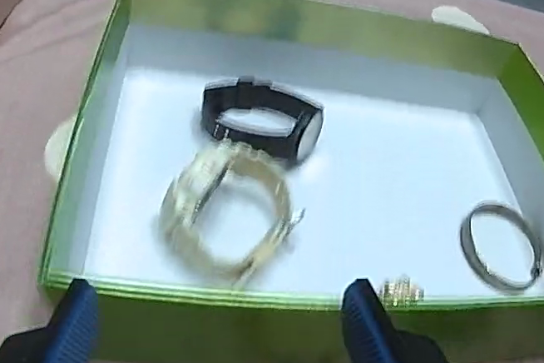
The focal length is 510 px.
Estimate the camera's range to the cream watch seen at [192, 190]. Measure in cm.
23.1 centimeters

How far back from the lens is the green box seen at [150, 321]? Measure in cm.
16.9 centimeters

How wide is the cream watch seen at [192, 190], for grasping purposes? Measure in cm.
5.8 centimeters

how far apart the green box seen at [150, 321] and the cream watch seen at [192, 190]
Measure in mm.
76 millimeters

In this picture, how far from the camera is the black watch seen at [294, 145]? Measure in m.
0.281 meters

